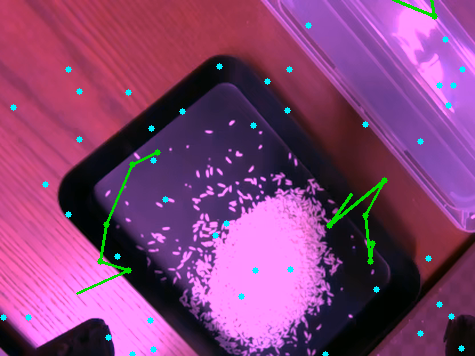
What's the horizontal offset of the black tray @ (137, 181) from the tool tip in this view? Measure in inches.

4.8 in left

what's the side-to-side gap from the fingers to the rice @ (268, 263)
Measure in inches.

0.3 in left

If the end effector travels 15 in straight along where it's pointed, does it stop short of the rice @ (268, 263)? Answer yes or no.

No

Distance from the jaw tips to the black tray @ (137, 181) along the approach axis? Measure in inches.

9.1 in

